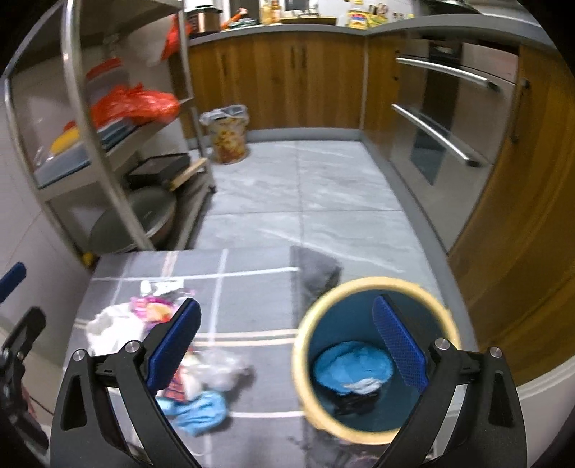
Compared with the point at 272,334, is the point at 249,85 closer to the camera? Format: JSON
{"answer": false}
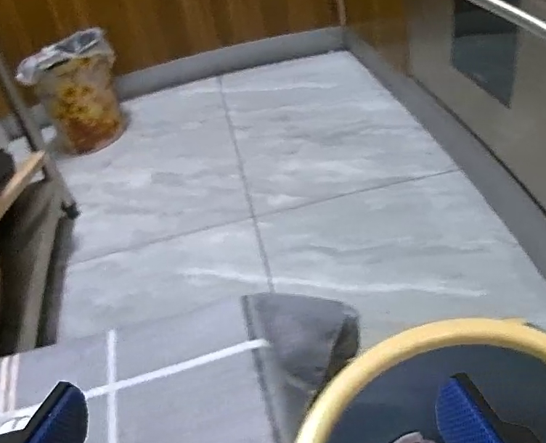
Compared with the point at 164,3, is the point at 129,286 closer to the camera? Format: JSON
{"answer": true}
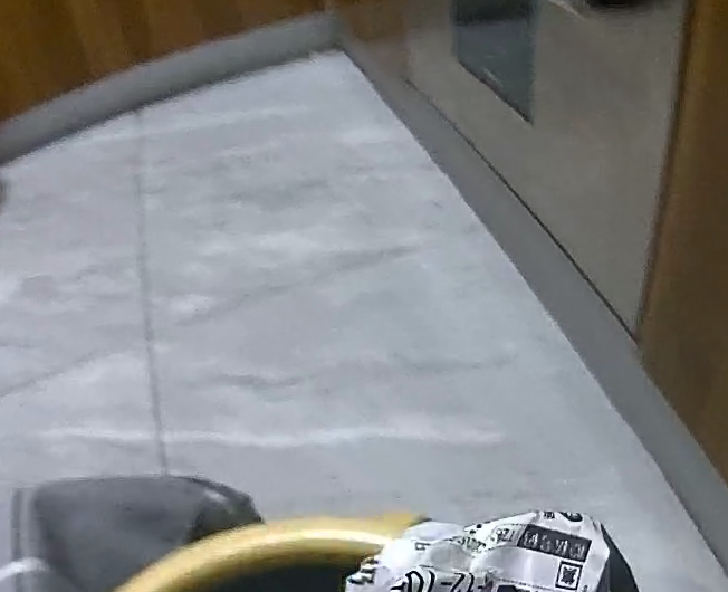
Compared with the point at 465,543, is the point at 268,18 closer to the camera? Format: JSON
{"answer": false}
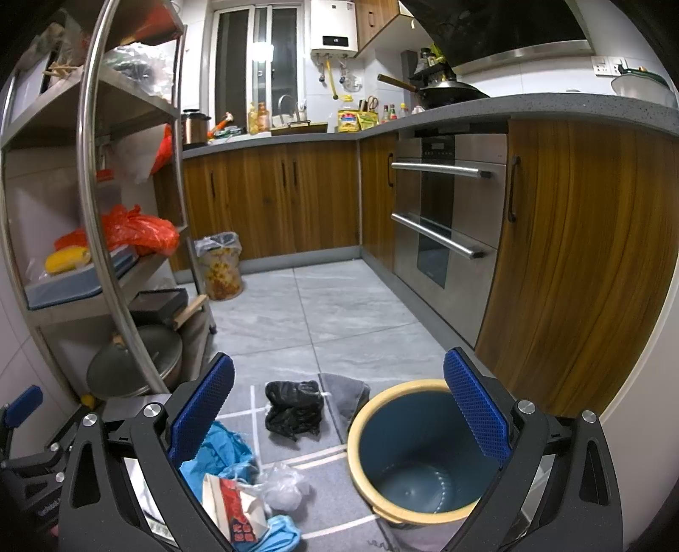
Compared with the point at 295,105, is the point at 488,410 closer to the camera? Format: JSON
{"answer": true}
